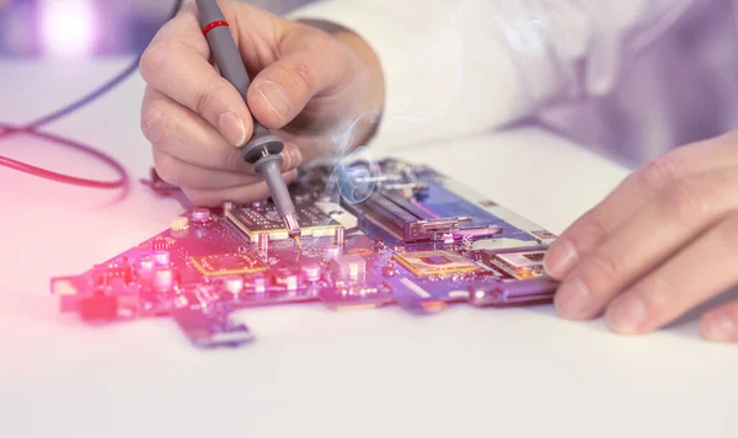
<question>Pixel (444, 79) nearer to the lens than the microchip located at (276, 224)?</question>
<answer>No</answer>
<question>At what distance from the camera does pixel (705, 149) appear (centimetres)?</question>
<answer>I'd say 52.5 cm.</answer>
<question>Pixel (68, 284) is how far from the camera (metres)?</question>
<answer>Looks like 0.479 m.</answer>
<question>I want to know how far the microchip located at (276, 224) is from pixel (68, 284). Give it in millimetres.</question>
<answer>Somewhere around 105 mm.</answer>
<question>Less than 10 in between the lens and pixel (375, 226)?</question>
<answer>No</answer>
